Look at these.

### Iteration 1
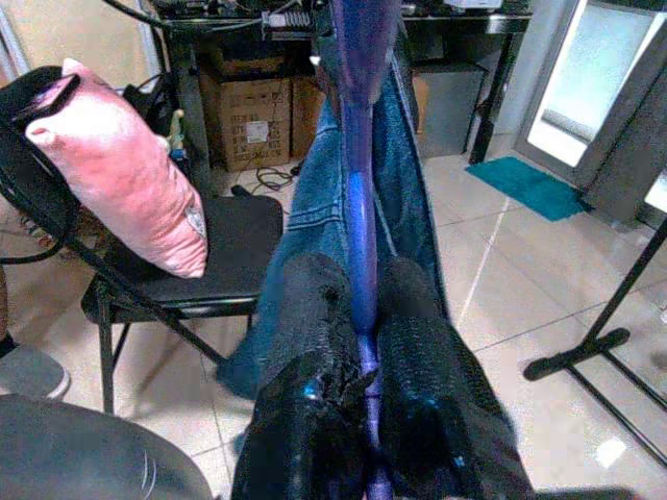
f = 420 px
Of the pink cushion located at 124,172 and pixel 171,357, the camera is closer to the pink cushion located at 124,172.

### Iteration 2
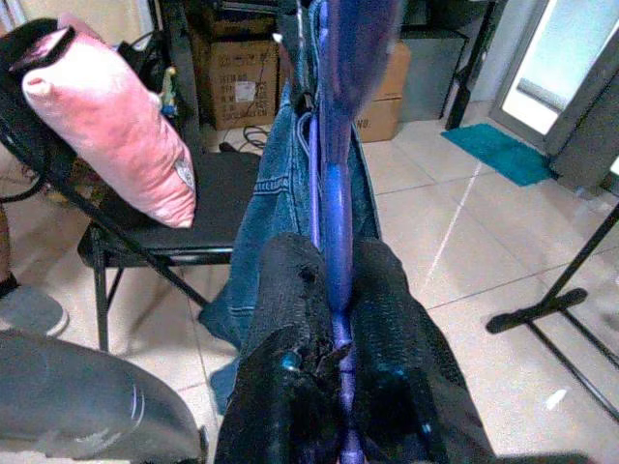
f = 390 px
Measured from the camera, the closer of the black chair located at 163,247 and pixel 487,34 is the black chair located at 163,247.
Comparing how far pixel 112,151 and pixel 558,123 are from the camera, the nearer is pixel 112,151.
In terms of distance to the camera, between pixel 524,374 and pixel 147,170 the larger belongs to pixel 524,374.
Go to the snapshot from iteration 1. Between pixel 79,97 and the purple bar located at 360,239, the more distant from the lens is pixel 79,97.
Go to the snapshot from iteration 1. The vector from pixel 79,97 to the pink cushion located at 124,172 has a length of 12.8 cm.
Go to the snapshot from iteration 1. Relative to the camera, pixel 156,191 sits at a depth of 70.7 cm.
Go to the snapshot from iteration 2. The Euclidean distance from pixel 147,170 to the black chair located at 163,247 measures 16.6 cm.
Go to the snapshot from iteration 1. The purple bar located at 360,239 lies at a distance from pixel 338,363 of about 2.6 cm.
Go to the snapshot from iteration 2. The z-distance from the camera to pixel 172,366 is 94.3 cm.
